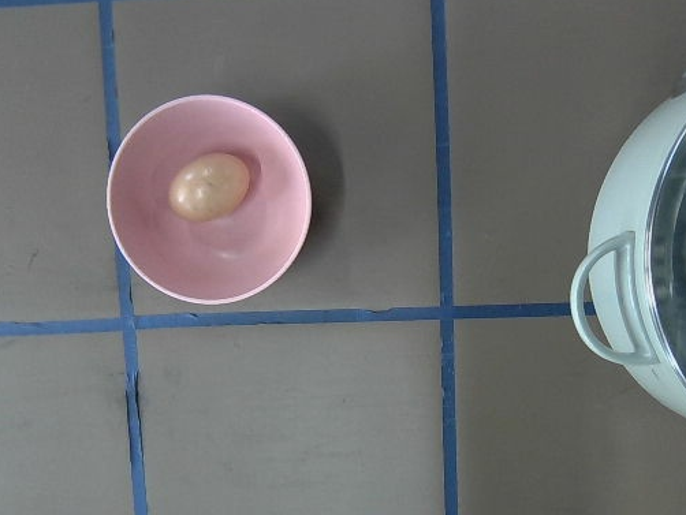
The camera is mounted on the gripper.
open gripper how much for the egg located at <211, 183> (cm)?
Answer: Looks like 6 cm.
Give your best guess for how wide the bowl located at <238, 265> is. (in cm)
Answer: About 13 cm across.
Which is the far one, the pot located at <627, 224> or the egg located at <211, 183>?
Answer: I think the egg.
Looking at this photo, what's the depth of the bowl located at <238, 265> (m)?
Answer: It's roughly 0.46 m from the lens.
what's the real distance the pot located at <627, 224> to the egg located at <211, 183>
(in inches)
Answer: 11 in
